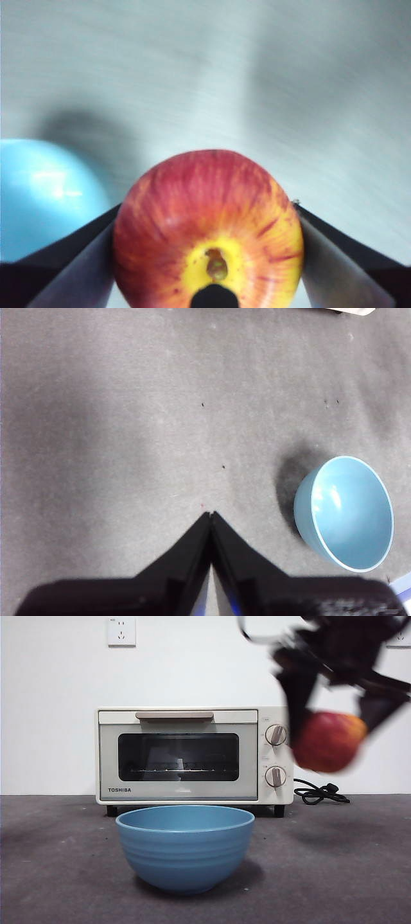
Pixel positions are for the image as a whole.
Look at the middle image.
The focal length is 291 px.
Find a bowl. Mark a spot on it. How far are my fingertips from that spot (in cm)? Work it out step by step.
Where the fingertips would meet: pixel (212, 532), depth ≈ 12.3 cm
Bowl: pixel (347, 513), depth ≈ 36.7 cm
Ahead = object depth − fingertip depth = 36.7 − 12.3 = 24.4 cm
Right of the fingertips ≈ 17.0 cm
Down from the fingertips ≈ 3.5 cm
Straight-line distance = √(ahead² + right² + down²) = √(24.4² + 17.0² + 3.5²) = 29.9 cm
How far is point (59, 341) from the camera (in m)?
0.274
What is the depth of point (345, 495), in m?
0.371
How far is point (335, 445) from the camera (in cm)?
40.2
